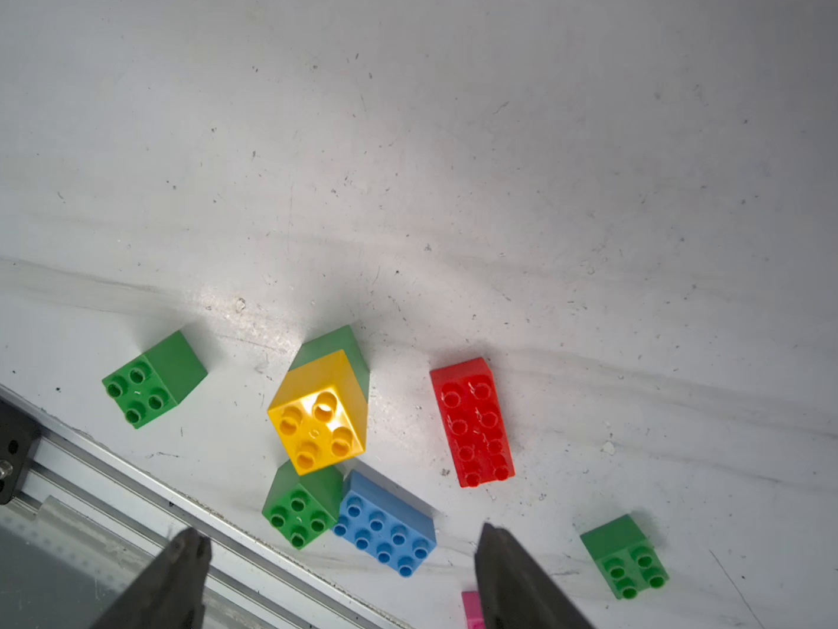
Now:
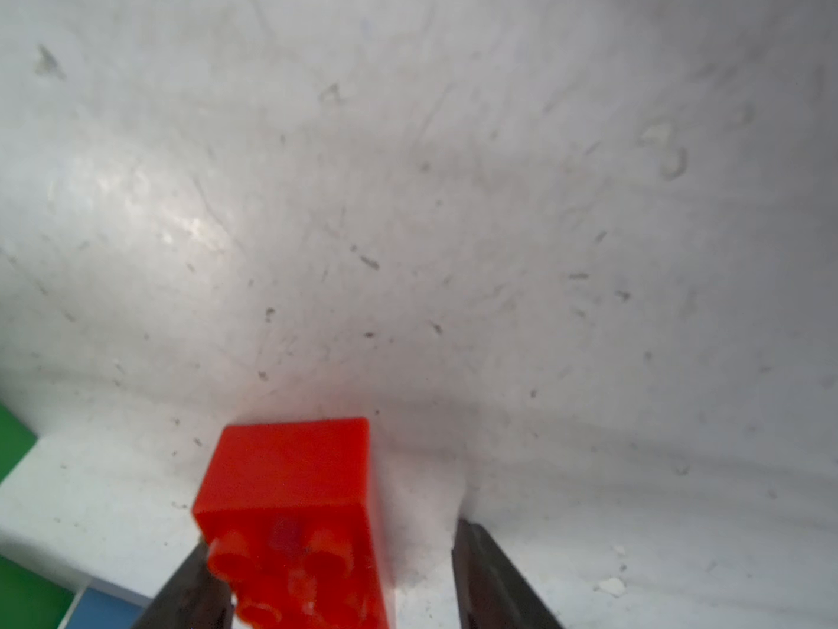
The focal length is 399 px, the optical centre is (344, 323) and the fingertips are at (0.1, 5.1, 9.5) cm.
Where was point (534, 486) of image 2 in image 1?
[565, 387]
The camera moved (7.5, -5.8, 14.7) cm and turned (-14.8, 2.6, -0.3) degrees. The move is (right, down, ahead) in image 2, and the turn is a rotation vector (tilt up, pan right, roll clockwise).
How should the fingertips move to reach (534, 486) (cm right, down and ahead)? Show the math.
Match in image 1: (565, 387)
Lens distortion: small
Without the rotation = (565, 387) rotated by (14.8, -2.6, 0.3) degrees = (540, 284)
Shift in y = 284 - 486 = -202 px
Pixels from centre = 284 - 323 = -39 px
Depth = (focal length * move down - pixels from centre * move ahead) / shift = (399 * (-5.8) - (-39) * 14.7) / (-202) = (-2314.2 - (-573.3)) / (-202) = -1740.9 / (-202) = 8.6 cm
Right of the camera: about 4.1 cm
Down from the camera: about 3.3 cm
From the fingertips = (right, down, depth) - fingertips = (4.1, 3.3, 8.6) - (0.1, 5.1, 9.5) = (4.0, -1.8, -0.9) cm
If I closed now, would that point be between the fingertips? no
